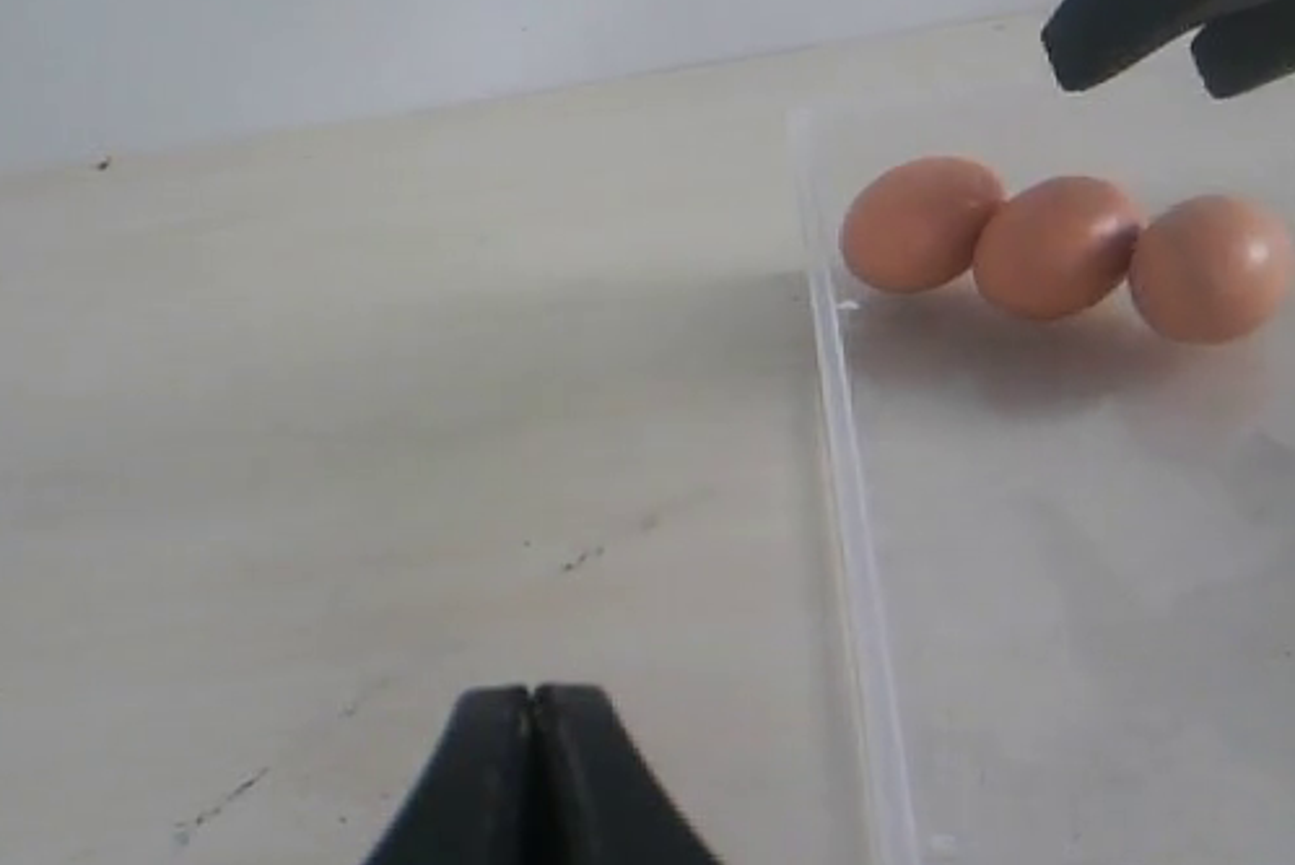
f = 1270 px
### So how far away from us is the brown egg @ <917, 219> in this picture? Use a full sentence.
The brown egg @ <917, 219> lies at roughly 41.3 centimeters from the camera.

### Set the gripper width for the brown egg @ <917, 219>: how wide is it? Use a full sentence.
The real-world width of the brown egg @ <917, 219> is close to 4.0 centimeters.

